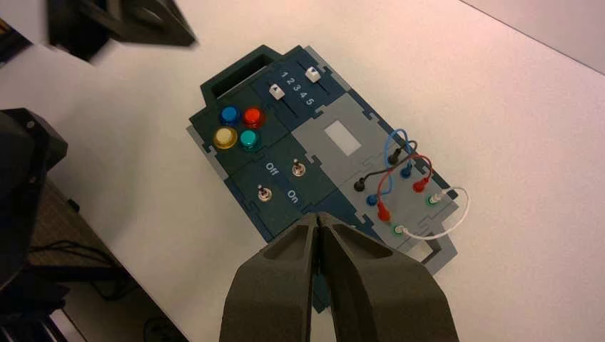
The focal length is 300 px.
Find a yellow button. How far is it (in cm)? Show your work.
Pixel: (225, 135)
Edges: (214, 137), (237, 137)
Span in pixels = 237 - 214 = 23 px
True span ~ 3.0 cm
Distance from the camera = focal length * true span / span in pixels = 300 * 3.0 / 23 = 39.1 cm
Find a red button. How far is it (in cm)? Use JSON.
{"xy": [252, 114], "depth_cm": 41.0}
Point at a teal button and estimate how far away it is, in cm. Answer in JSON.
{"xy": [248, 137], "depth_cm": 39.9}
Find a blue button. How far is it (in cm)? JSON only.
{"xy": [230, 114], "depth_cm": 41.3}
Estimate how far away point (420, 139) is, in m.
0.483
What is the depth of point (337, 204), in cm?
37.2
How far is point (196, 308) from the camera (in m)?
0.425
